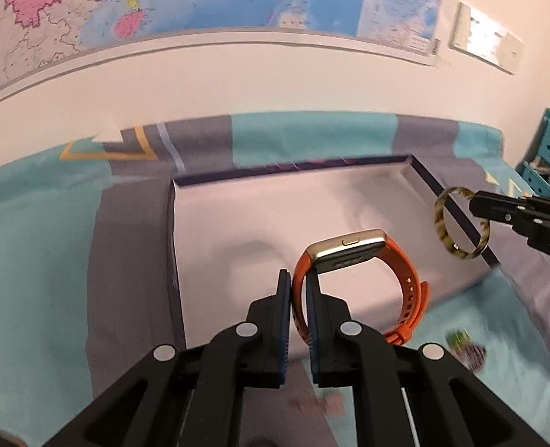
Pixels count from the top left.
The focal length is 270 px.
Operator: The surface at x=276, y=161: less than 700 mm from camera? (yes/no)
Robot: Yes.
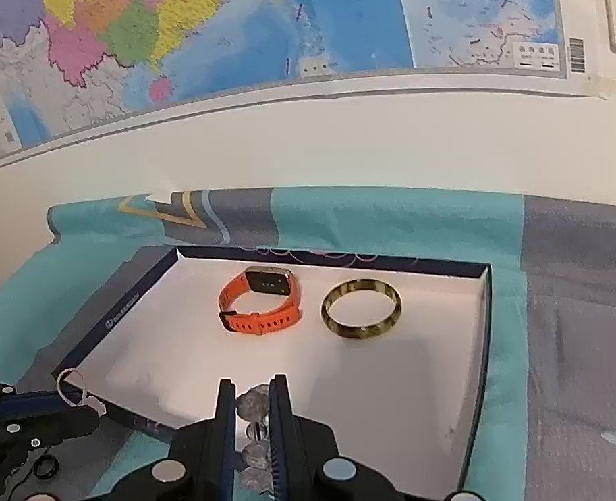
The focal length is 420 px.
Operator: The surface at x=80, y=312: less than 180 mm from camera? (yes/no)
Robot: No.
